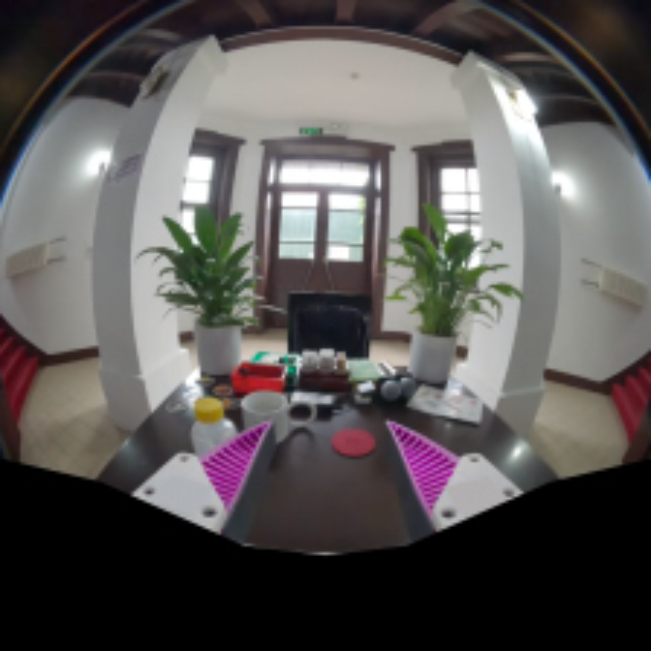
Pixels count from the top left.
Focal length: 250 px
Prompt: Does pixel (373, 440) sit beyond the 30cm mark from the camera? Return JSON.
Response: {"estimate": true}

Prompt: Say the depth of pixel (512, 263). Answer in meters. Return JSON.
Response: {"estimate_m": 1.273}

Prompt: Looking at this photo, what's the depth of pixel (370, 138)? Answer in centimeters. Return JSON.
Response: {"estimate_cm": 422.5}

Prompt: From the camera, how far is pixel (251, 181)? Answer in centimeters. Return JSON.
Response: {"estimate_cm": 430.5}

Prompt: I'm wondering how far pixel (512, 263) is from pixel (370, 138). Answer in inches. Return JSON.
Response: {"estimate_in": 181.5}

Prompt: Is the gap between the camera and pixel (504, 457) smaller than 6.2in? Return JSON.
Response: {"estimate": false}

